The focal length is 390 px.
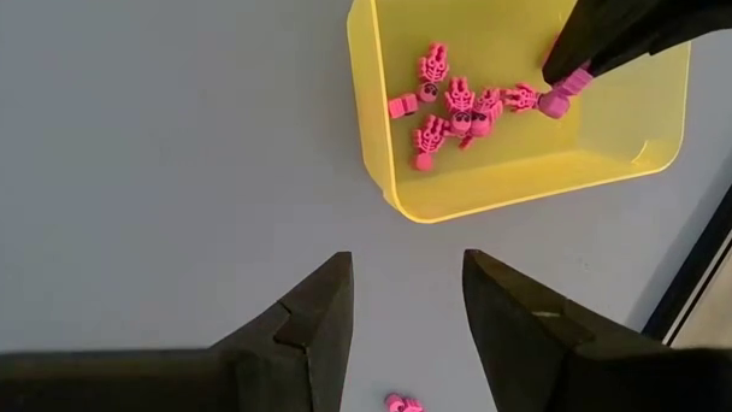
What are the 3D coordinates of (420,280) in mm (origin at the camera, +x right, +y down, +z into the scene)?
(38, 51, 272)

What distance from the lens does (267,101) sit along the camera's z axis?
218 mm

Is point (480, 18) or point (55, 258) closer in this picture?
point (55, 258)

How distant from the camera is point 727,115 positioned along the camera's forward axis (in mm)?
330

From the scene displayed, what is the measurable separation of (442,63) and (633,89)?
126 millimetres

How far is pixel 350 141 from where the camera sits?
0.237m

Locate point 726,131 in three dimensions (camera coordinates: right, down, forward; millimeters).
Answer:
(312, -64, 333)

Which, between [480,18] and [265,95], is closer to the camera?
[265,95]

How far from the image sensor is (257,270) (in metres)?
0.236

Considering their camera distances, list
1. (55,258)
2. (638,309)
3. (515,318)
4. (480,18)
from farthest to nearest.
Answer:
(638,309) > (480,18) > (55,258) > (515,318)

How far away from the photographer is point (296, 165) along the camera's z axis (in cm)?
23.0

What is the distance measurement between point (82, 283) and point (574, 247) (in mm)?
334

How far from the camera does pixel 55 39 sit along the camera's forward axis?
184mm

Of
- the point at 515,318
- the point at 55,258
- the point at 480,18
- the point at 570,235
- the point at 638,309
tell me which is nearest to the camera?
the point at 515,318

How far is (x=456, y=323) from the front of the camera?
0.949ft

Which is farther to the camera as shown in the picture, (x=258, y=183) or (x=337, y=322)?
(x=258, y=183)

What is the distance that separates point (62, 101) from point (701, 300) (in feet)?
1.613

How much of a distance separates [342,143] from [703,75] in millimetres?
305

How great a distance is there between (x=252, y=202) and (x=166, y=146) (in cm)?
5.3

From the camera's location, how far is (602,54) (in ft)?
0.576

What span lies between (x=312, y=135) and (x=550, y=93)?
129 millimetres

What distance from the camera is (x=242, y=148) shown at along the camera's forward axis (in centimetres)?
21.9

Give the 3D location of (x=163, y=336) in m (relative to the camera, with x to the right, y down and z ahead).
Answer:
(-0.118, 0.076, 0.227)
